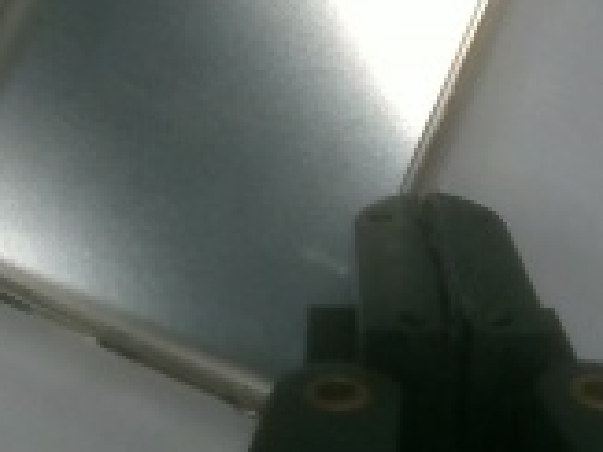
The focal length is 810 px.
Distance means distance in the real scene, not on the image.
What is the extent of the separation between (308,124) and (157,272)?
1.24 inches

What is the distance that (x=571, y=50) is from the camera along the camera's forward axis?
11.6 centimetres

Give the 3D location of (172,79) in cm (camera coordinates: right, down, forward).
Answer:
(-2.0, -2.3, 12.5)

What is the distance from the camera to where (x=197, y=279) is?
11.9cm

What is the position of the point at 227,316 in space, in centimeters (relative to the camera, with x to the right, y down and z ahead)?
(-1.0, 1.3, 11.7)

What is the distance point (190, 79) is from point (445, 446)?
0.072 meters

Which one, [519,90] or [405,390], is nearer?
[405,390]

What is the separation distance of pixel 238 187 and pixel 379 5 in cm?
3.5

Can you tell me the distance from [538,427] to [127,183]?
0.075m

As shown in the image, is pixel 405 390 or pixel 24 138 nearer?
pixel 405 390

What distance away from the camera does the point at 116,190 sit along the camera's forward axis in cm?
12.4

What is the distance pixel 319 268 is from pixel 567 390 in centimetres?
5.1

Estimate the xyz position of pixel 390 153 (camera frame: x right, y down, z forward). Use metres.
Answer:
(0.013, -0.011, 0.118)

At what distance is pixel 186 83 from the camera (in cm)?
12.5

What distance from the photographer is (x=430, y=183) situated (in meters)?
0.116

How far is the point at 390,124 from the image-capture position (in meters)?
0.119

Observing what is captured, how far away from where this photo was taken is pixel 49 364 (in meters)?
0.121

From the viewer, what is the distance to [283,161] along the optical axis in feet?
0.395

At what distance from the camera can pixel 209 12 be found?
4.98 inches
